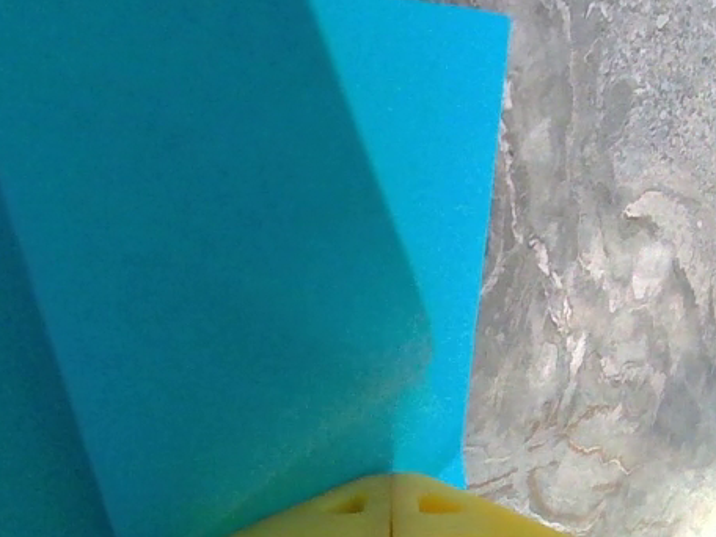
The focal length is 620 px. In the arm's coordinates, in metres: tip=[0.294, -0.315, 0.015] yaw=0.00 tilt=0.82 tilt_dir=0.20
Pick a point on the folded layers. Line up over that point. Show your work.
Folded layers: pixel (149, 214)
Spot straight below the gripper: (378, 504)
Offset right in the image: about -0.031 m
Offset up in the image: about 0.050 m
Image right, in the arm's axes = (cos(yaw), sin(yaw)) = (cos(0.00), sin(0.00)) = (1.000, 0.000)
Image up, in the arm's axes = (-sin(yaw), cos(yaw)) = (0.000, 1.000)
Move = offset right * image right + offset up * image up = -0.031 * (1.000, 0.000) + 0.050 * (0.000, 1.000) = (-0.031, 0.050) m
New position = tip + move = (0.294, -0.315) + (-0.031, 0.050) = (0.263, -0.265) m
Distance to move = sqrt((-0.031)^2 + 0.050^2) = 0.059 m
Already lined up (within 0.02 m)? 0.059 >= 0.02, so no
